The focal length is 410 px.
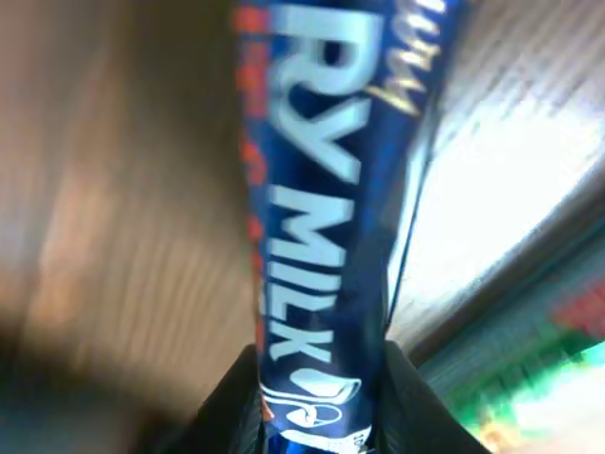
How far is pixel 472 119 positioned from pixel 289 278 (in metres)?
0.049

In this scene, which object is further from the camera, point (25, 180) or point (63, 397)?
point (63, 397)

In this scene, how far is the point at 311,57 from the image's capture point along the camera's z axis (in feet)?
0.173

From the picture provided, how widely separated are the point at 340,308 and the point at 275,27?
43mm

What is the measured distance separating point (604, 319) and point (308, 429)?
2.39 inches

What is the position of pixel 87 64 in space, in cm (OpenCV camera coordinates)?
(-4.7, -3.5, 9.0)

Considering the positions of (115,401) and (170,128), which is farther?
(115,401)

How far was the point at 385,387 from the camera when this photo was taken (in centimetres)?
7.3

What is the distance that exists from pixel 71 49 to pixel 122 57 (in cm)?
1.2

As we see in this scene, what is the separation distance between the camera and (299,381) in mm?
72

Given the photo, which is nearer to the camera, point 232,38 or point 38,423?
point 232,38

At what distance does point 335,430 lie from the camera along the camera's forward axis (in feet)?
0.250

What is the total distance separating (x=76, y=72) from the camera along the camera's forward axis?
91mm

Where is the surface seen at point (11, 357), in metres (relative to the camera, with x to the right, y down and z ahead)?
(-0.122, 0.055, 0.175)

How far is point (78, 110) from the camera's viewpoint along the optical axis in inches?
3.82

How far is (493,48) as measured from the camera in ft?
0.237

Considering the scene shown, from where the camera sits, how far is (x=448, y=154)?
3.36 inches

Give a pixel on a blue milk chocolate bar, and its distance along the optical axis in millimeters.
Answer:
[332,189], 59 millimeters
